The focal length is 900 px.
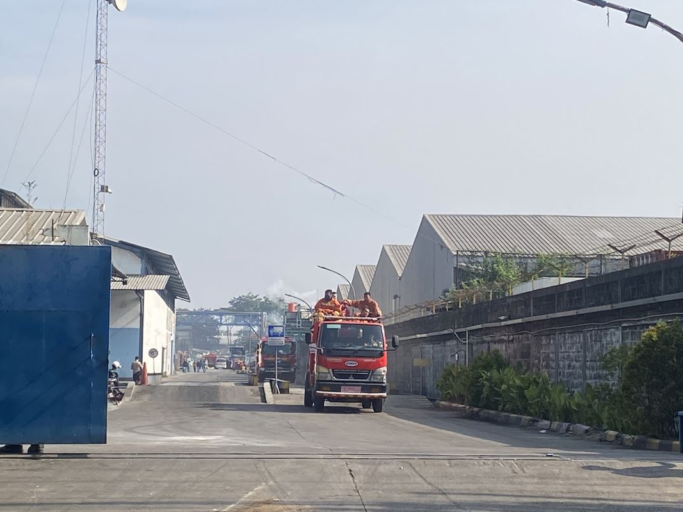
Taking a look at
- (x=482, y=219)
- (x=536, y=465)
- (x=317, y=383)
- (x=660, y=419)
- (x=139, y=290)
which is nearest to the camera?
(x=536, y=465)

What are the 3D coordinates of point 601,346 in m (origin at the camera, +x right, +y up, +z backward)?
(6.04, -2.10, -20.83)

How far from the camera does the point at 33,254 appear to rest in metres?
10.8

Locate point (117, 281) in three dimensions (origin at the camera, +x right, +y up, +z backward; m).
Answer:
(-11.22, -1.27, -45.19)

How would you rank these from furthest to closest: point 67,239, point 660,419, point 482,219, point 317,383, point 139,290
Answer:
point 482,219, point 139,290, point 317,383, point 67,239, point 660,419

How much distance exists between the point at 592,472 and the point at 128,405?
22856mm

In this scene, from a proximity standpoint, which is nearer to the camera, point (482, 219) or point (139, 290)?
point (139, 290)

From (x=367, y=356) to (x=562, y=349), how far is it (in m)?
5.64

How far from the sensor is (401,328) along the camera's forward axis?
4597 centimetres

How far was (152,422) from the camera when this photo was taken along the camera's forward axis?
2197 cm

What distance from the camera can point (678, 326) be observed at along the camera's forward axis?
52.7 feet

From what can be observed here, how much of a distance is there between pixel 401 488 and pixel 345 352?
16526 millimetres

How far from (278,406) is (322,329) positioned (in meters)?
4.34

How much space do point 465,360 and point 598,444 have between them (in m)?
16.1

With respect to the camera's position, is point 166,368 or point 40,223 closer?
point 40,223

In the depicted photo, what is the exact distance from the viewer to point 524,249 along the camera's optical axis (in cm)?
5329

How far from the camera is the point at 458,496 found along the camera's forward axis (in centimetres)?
910

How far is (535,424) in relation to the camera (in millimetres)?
21388

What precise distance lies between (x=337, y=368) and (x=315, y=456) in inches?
572

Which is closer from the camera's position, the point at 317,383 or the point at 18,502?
the point at 18,502

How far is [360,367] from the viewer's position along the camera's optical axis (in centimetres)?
2590

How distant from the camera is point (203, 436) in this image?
17.1 m

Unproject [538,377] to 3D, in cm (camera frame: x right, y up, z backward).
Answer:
(513, -318, -2337)
